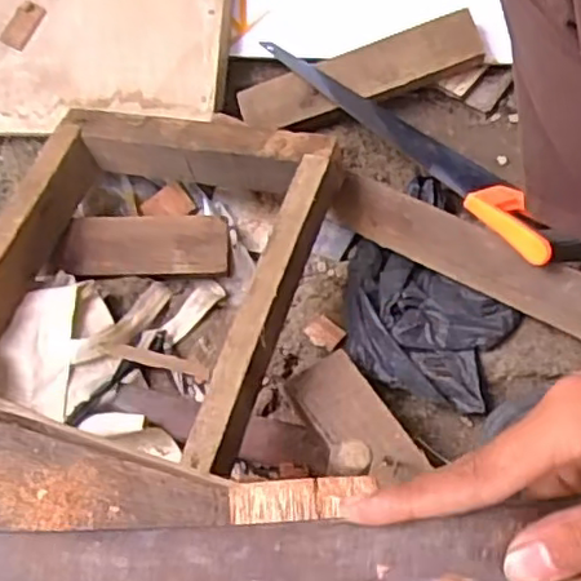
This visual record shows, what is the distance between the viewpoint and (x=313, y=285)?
802 millimetres

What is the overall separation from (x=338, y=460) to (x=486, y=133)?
485mm

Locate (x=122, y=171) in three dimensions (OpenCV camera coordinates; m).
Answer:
(-0.180, -0.127, 0.819)

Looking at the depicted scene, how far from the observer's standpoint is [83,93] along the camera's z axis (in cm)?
85.6

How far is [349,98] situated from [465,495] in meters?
0.613

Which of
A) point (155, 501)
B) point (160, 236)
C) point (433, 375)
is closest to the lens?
point (155, 501)

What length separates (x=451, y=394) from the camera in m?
0.715

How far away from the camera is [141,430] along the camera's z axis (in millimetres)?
683

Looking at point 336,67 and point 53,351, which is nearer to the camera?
point 53,351

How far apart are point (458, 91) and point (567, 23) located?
0.472 metres

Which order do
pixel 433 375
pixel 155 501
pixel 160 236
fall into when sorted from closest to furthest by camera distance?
1. pixel 155 501
2. pixel 433 375
3. pixel 160 236

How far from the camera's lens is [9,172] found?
2.852 ft

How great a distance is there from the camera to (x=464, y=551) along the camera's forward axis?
27.2 centimetres

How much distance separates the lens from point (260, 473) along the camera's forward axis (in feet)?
2.316

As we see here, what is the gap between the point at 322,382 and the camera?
27.22 inches

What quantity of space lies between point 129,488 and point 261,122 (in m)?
0.608

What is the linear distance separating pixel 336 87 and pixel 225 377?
37.7 centimetres

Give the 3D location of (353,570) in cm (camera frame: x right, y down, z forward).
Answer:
(2.2, 10.0, 26.7)

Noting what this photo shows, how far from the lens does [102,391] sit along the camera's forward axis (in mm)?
712

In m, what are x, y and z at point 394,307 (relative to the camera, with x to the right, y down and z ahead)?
(0.100, 0.017, 0.727)

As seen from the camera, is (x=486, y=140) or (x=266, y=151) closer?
(x=266, y=151)

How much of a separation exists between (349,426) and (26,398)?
0.307 m

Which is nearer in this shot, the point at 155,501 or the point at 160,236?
the point at 155,501
